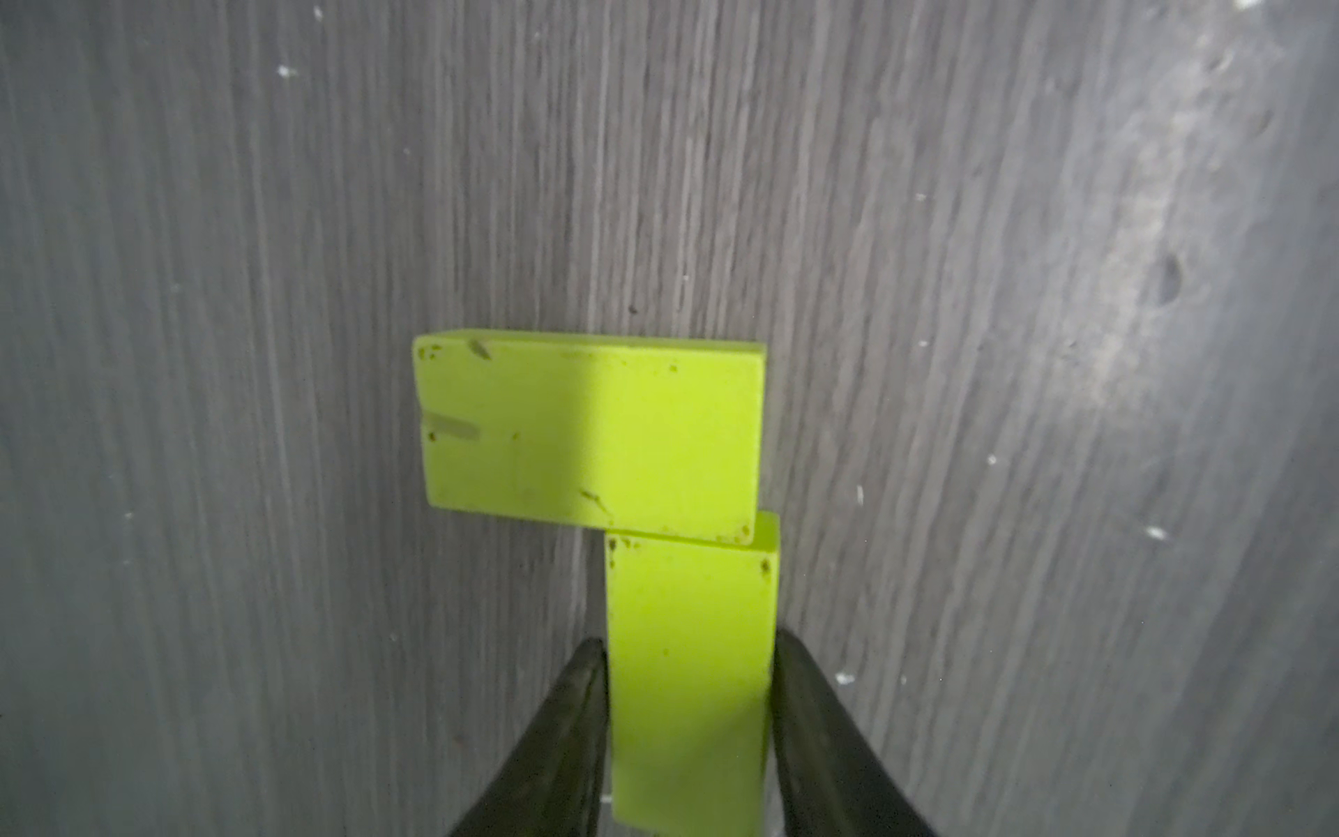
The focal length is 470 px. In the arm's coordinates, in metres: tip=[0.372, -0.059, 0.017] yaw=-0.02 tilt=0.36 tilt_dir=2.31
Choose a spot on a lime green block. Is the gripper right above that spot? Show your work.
Lime green block: pixel (688, 595)
Going straight down, the gripper lands at: (683, 666)
Gap right in the picture ≈ 0.004 m
Gap up in the picture ≈ 0.023 m
Picture right, in the arm's axes = (cos(yaw), sin(yaw)) = (cos(-0.02), sin(-0.02)) = (1.000, -0.020)
Picture up, in the arm's axes = (-sin(yaw), cos(yaw)) = (0.020, 1.000)
Move = gap right · picture right + gap up · picture up = 0.004 · (1.000, -0.020) + 0.023 · (0.020, 1.000) = (0.004, 0.023) m
New position = tip + move = (0.372, -0.059) + (0.004, 0.023) = (0.376, -0.036) m
Distance to move = √(0.004² + 0.023²) = 0.023 m
Lined up (within 0.02 m)? 0.023 ≥ 0.02, so no
